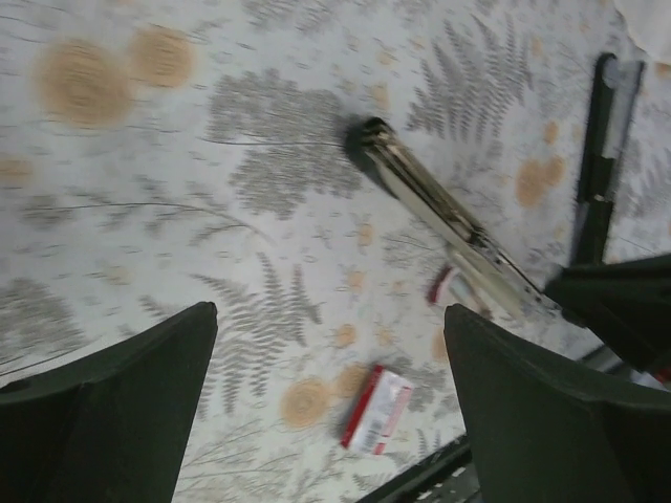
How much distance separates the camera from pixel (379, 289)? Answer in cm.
32
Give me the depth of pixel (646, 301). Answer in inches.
10
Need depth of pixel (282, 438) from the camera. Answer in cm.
29
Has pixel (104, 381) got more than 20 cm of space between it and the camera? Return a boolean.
false
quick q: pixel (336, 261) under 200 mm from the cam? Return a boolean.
false
